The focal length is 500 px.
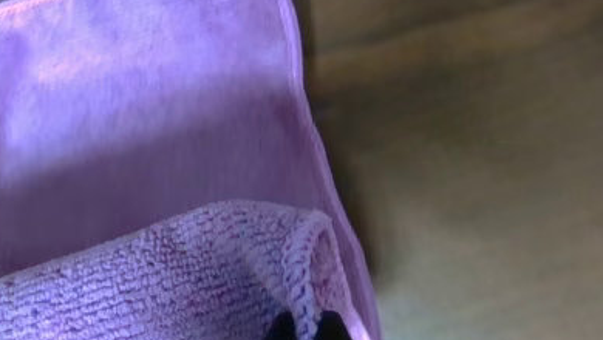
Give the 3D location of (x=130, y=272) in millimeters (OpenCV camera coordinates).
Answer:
(-44, 26, 129)

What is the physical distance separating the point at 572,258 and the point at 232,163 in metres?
0.12

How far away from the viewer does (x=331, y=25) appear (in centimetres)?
18.4

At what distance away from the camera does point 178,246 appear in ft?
0.42

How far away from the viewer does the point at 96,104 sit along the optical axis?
197mm

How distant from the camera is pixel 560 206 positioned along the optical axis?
0.17 metres

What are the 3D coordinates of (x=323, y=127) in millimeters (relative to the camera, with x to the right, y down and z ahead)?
(8, -15, 183)

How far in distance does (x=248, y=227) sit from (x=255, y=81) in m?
0.08

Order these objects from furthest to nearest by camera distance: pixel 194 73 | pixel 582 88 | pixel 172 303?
pixel 194 73 → pixel 582 88 → pixel 172 303

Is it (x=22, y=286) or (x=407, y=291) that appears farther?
(x=407, y=291)

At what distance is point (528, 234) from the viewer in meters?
0.17

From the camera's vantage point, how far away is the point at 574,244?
166mm

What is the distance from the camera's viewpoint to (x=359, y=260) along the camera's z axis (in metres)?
0.17

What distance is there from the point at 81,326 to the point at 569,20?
0.590ft

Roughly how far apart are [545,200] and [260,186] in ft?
0.32

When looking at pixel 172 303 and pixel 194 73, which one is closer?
pixel 172 303

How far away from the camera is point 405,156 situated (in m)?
0.18

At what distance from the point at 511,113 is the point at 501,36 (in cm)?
2.7

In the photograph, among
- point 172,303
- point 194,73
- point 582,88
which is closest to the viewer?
point 172,303

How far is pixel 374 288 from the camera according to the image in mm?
177

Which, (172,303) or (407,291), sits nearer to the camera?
(172,303)

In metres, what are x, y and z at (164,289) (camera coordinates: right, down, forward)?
(-0.035, 0.030, 0.128)

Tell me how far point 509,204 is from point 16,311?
15.4cm
